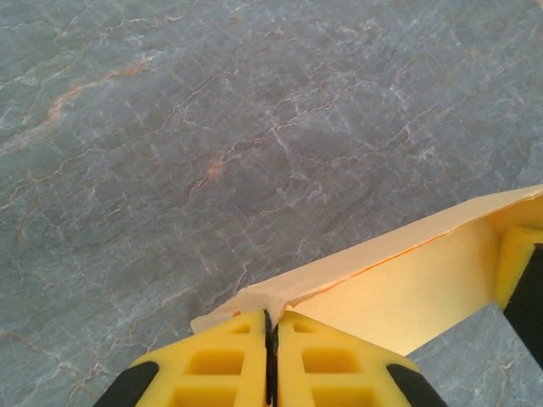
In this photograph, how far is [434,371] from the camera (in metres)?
0.25

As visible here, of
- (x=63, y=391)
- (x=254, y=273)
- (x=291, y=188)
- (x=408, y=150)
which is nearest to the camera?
(x=63, y=391)

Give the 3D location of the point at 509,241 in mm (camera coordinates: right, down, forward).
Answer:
(113, 17, 154)

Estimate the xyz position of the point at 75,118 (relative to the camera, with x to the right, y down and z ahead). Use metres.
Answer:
(-0.131, -0.059, 0.226)

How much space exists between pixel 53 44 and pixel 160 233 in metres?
0.16

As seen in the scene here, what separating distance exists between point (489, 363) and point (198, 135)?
0.29 metres

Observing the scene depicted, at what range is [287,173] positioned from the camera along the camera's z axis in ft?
0.86

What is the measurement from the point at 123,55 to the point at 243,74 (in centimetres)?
9.4

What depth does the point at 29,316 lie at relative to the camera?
18.2cm

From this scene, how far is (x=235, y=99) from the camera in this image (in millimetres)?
271

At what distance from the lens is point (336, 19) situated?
34.4 centimetres

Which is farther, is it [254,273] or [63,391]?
[254,273]

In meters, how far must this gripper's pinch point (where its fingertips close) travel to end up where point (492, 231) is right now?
0.14

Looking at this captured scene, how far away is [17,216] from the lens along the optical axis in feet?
0.64

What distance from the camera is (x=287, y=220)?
9.85 inches

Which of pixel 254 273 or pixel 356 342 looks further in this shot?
pixel 254 273

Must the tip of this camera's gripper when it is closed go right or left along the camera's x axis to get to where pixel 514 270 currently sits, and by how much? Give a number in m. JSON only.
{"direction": "right", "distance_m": 0.105}

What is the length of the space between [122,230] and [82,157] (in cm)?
5.7

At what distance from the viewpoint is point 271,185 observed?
0.26m

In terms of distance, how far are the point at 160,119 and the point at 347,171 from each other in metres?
0.15

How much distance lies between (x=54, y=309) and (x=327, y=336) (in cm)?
17.8

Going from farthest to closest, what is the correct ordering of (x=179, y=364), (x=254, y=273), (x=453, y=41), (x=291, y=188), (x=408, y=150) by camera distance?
1. (x=453, y=41)
2. (x=408, y=150)
3. (x=291, y=188)
4. (x=254, y=273)
5. (x=179, y=364)

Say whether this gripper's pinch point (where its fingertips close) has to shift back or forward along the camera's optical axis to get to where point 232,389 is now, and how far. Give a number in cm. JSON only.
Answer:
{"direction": "back", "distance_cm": 3.7}

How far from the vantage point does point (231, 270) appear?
225mm

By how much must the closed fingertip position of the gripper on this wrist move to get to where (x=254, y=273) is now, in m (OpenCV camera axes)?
(-0.010, 0.013, 0.135)

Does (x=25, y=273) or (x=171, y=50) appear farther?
(x=171, y=50)

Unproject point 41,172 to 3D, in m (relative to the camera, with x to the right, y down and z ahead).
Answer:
(-0.142, -0.020, 0.208)
